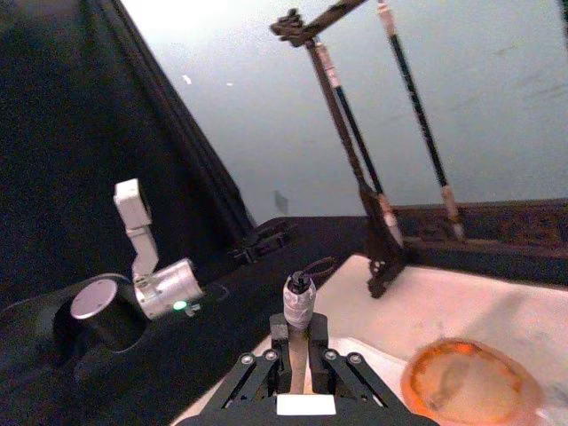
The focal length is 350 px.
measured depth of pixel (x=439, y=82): 478 millimetres
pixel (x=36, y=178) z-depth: 821 millimetres
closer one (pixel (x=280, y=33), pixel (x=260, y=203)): Pixel (x=280, y=33)
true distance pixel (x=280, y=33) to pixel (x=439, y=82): 230 millimetres
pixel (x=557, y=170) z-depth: 433 millimetres
